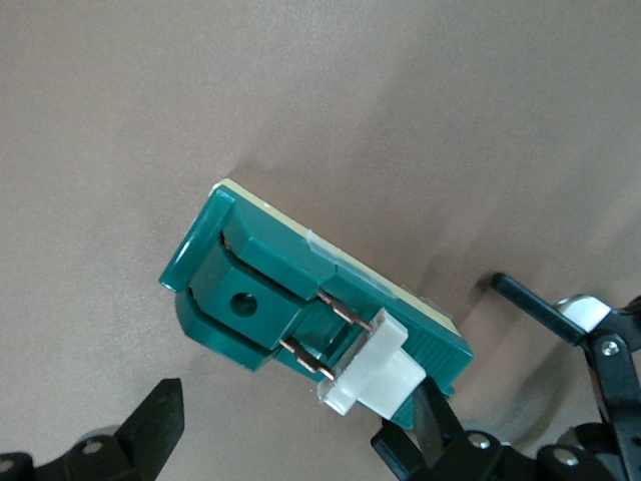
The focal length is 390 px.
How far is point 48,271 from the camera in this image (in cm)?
16.3

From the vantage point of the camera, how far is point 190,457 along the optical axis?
19.3 centimetres

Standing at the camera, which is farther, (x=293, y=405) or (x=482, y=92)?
(x=293, y=405)

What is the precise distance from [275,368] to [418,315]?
0.07 meters

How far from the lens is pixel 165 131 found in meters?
0.15

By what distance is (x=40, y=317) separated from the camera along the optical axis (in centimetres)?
16.8

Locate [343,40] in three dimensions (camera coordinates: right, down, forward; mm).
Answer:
(7, -75, 144)

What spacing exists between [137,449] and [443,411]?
9.3 cm

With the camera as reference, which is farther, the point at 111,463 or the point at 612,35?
the point at 612,35

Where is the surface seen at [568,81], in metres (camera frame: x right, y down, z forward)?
(0.097, -0.063, 0.152)

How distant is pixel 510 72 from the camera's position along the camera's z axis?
5.90 inches

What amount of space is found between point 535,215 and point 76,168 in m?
0.19

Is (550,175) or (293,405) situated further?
(293,405)

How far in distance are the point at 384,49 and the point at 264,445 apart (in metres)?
0.19

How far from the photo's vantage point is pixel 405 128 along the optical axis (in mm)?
153

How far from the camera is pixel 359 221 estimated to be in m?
0.16

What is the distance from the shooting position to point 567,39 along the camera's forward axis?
0.483 feet

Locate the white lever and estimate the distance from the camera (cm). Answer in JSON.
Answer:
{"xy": [372, 368], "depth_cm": 13.1}
